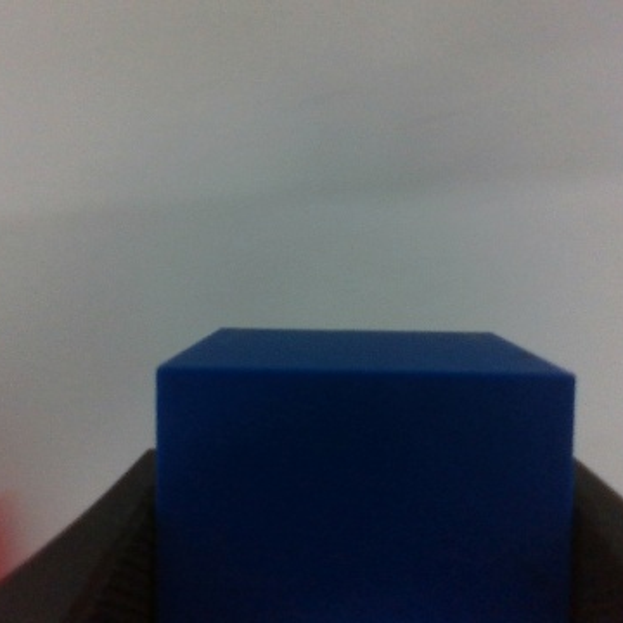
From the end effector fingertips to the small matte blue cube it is 15 mm.
